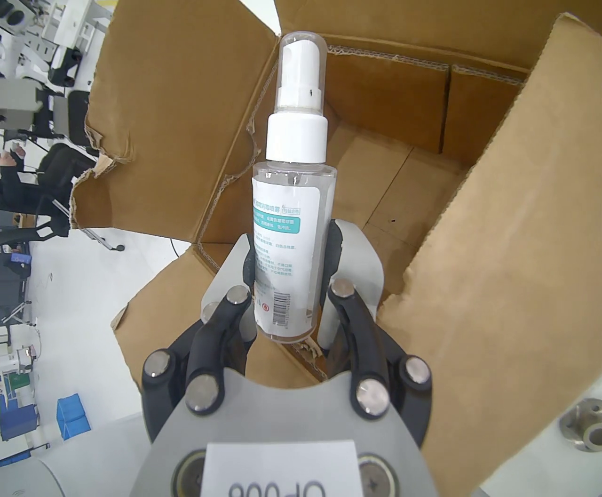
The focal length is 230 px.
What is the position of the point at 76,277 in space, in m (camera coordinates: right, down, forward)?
(-2.496, 0.434, 2.512)

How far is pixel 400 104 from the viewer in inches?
8.11

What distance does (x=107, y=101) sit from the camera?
0.495 feet

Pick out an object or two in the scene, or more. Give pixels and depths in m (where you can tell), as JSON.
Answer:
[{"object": "spray bottle", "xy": [292, 222], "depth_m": 0.094}, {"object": "box floor", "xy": [399, 180], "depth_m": 0.287}, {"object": "small metal ring", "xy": [581, 426]}]

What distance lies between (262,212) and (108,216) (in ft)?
0.549

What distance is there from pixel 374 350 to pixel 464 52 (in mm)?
176

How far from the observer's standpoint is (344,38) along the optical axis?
169 millimetres

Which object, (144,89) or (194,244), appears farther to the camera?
(194,244)

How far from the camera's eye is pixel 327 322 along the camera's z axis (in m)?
0.086

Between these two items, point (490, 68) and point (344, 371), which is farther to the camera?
point (490, 68)

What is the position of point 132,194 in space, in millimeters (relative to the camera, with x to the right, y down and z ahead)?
(-139, -40, 194)

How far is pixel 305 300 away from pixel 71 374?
144.54 inches

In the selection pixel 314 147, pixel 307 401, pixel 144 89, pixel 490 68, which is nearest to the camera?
pixel 307 401

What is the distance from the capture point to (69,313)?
8.320 ft

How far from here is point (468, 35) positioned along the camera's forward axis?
113 mm

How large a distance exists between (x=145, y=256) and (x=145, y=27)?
2.016 metres

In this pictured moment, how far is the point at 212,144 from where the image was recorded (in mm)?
217

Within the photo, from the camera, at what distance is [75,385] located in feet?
7.517
